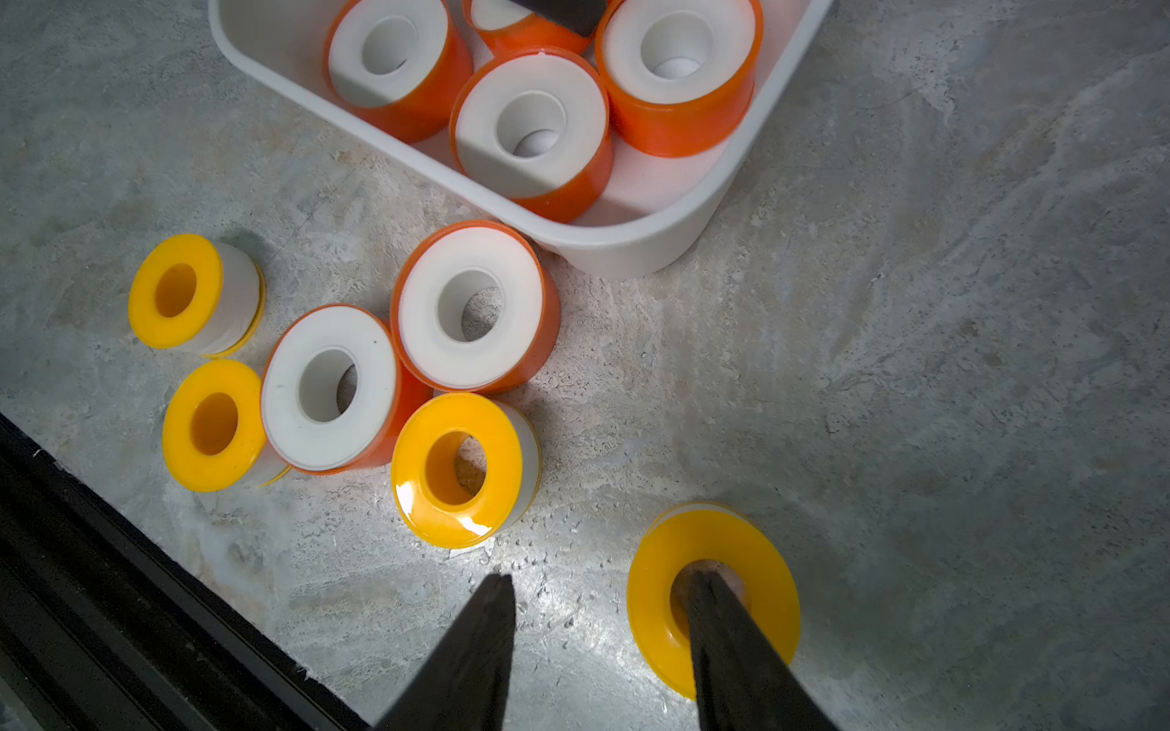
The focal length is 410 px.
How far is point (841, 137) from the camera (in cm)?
18.0
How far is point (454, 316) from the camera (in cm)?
19.4
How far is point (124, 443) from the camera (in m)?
0.23
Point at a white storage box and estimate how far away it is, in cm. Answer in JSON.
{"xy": [643, 224], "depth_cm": 12.1}
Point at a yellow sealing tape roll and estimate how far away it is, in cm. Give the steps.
Position in the image: (197, 290)
Endpoints: (187, 351), (208, 240)
Size in pixels = √((208 − 187)² + (351 − 240)²) = 113 px
Physical size ≈ 5.4 cm
Depth = focal length × physical size ÷ size in pixels = 410 × 5.4 ÷ 113 = 19.6 cm
